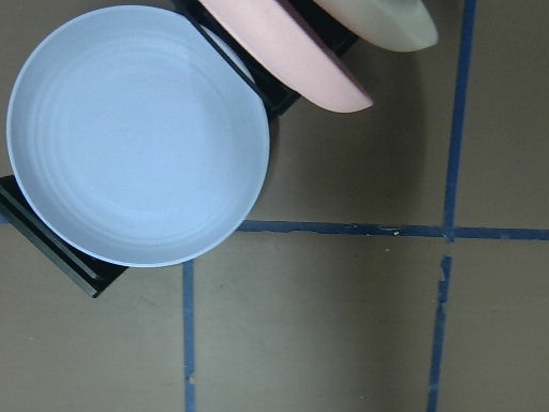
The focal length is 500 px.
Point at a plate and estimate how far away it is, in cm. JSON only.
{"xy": [139, 135], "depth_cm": 42.5}
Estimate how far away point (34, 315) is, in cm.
47.5
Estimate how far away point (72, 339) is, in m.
0.481
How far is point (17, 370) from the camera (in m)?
0.488
